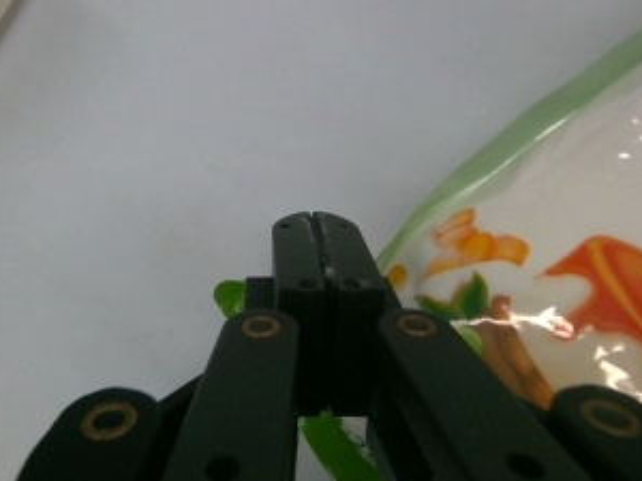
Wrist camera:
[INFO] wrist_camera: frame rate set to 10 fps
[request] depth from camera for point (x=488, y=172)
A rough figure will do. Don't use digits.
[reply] Ten centimetres
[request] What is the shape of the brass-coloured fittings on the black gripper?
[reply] The brass-coloured fittings are ring-shaped.
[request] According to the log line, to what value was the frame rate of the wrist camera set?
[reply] The frame rate of the wrist camera was set to 10 fps.
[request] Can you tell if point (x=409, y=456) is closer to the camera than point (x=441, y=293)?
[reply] Yes
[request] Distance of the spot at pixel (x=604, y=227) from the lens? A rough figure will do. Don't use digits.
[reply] Nine centimetres
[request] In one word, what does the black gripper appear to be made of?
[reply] Plastic
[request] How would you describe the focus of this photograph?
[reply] Slightly soft and blurry
